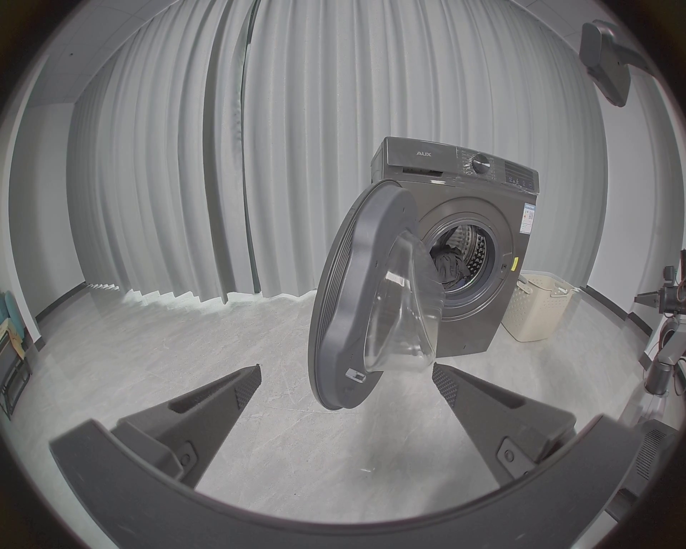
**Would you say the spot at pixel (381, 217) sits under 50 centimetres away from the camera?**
Yes.

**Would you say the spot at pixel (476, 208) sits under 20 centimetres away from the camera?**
No.

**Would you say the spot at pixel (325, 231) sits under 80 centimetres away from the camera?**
No.

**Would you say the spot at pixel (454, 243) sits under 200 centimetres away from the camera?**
Yes.

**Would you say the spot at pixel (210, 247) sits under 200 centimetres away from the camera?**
Yes.

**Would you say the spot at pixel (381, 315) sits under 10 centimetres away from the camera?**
No.

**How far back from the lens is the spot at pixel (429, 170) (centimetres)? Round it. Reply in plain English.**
Somewhere near 47 centimetres.

